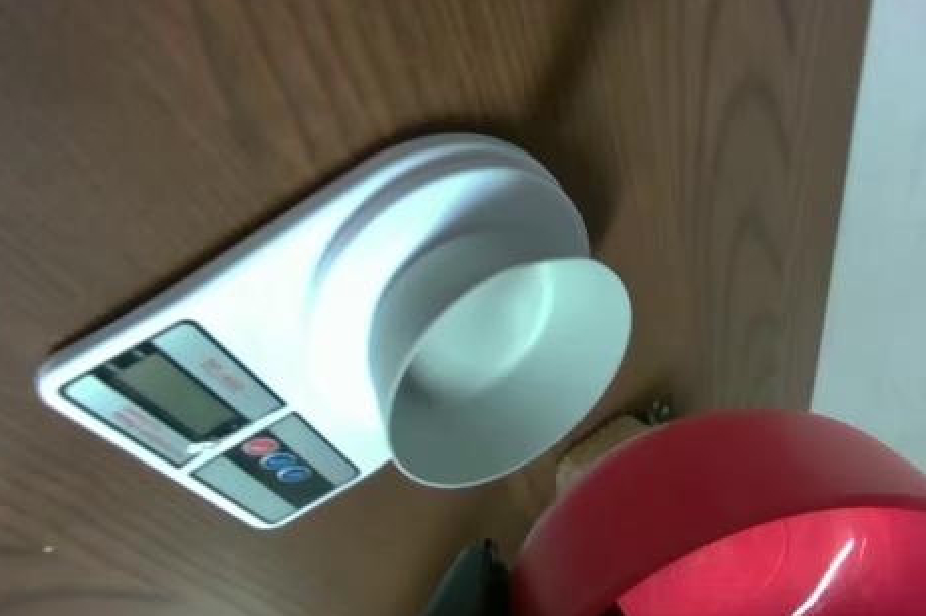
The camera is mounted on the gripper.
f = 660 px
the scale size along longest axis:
0.22 m
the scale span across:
0.12 m
